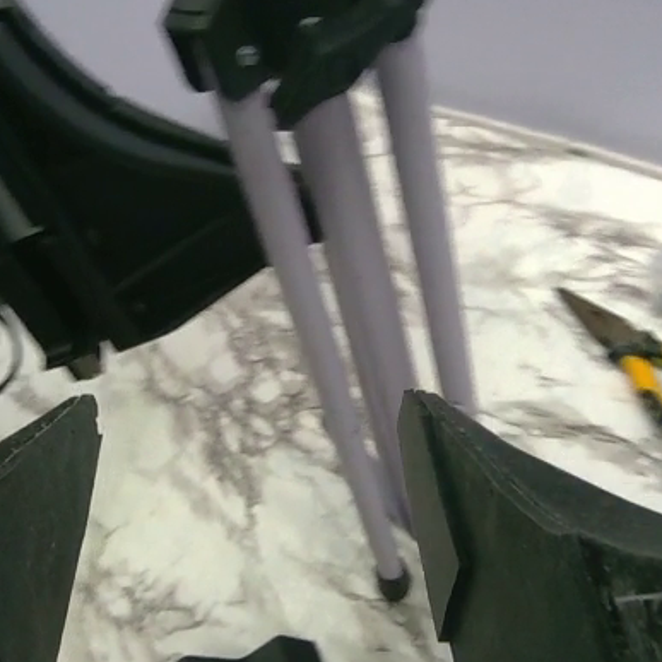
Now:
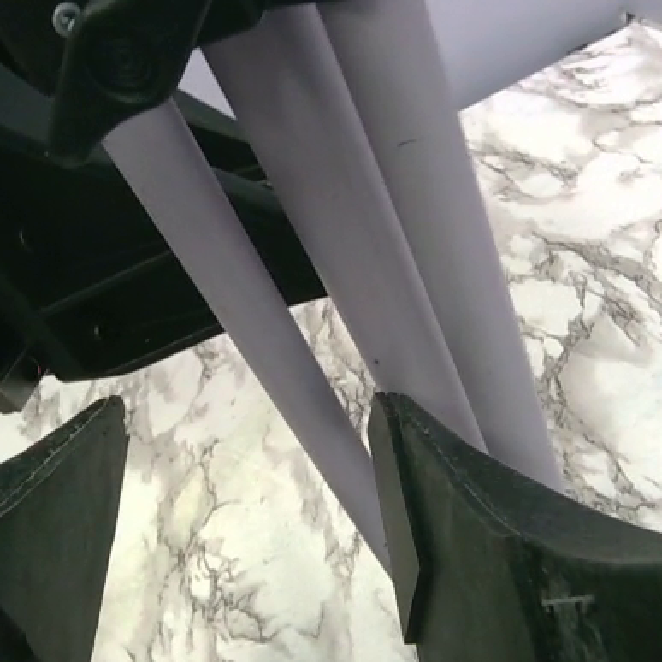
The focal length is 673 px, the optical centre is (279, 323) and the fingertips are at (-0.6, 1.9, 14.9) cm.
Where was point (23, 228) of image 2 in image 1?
[92, 230]
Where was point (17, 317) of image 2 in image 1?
[91, 298]
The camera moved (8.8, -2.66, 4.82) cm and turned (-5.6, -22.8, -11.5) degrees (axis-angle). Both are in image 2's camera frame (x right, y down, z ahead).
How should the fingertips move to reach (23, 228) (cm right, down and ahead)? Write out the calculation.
Match in image 1: (92, 230)
Lens distortion: small
With the camera's turn undone = (92, 230) rotated by (5.6, 22.8, 11.5) degrees = (391, 156)
Shift in x = 391 - 23 = 368 px
Pixels from centre = 391 - 279 = 112 px
Depth = (focal length × move right - pixels from centre × move ahead) / shift = (673 × 8.8 - 112 × 4.82) / 368 = (5922.4 - 539.84) / 368 = 5382.56 / 368 = 14.6 cm
Right of the camera = (x - centre x) × depth / focal length = (23 - 279) × 14.6 / 673 = -5.6 cm
Down from the camera = (y - centre y) × depth / focal length = (228 - 323) × 14.6 / 673 = -2.1 cm
From the fingertips = (right, down, depth) - fingertips = (-5.6, -2.1, 14.6) - (-0.6, 1.9, 14.9) = (-5.0, -4.0, -0.3) cm
Is that point where the fingertips would close? no
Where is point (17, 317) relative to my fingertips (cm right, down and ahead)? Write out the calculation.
Match in image 1: (91, 298)
Lens distortion: small
With the camera's turn undone = (91, 298) rotated by (5.6, 22.8, 11.5) degrees = (377, 223)
Shift in x = 377 - 17 = 360 px
Pixels from centre = 377 - 279 = 98 px
Depth = (focal length × move right - pixels from centre × move ahead) / shift = (673 × 8.8 - 98 × 4.82) / 360 = (5922.4 - 472.36) / 360 = 5450.04 / 360 = 15.1 cm
Right of the camera = (x - centre x) × depth / focal length = (17 - 279) × 15.1 / 673 = -5.9 cm
Down from the camera = (y - centre y) × depth / focal length = (317 - 323) × 15.1 / 673 = -0.1 cm
From the fingertips = (right, down, depth) - fingertips = (-5.9, -0.1, 15.1) - (-0.6, 1.9, 14.9) = (-5.3, -2.0, 0.2) cm
Is that point where the fingertips would close? no
